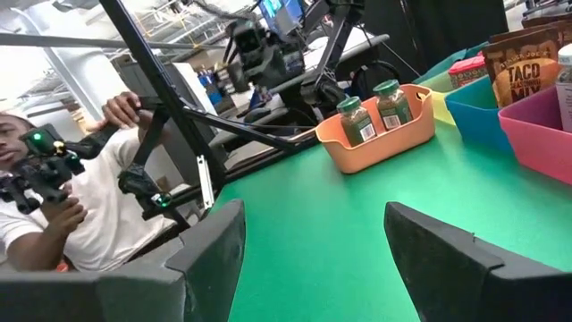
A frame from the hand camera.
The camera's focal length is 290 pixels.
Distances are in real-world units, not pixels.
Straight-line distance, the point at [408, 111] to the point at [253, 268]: 38 cm.
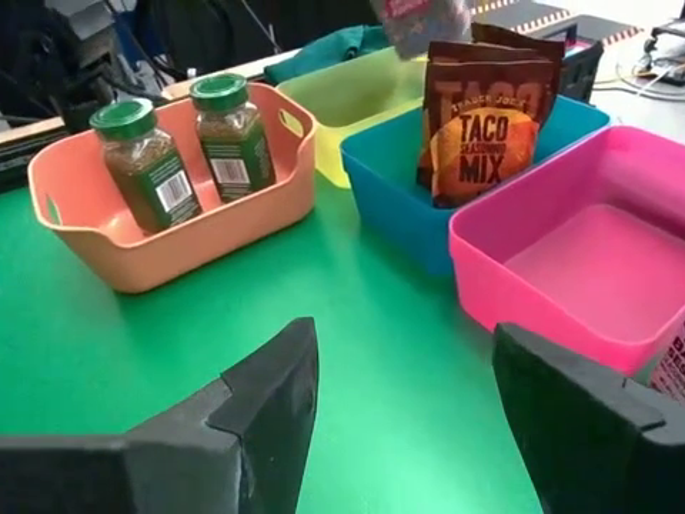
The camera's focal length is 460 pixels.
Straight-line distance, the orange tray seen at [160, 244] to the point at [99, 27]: 30 cm.
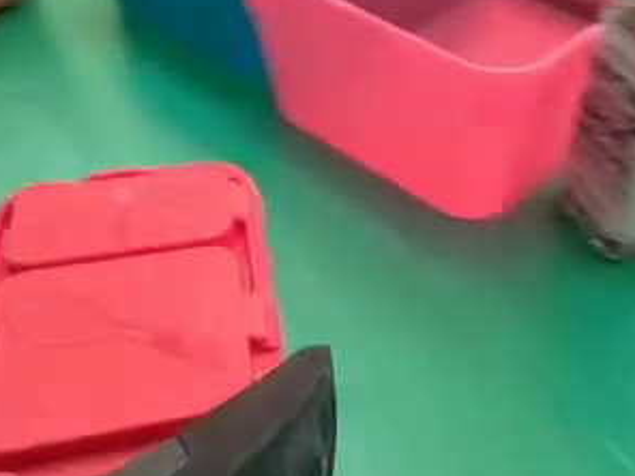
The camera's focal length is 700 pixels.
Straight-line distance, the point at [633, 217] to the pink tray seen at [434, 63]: 8 cm.
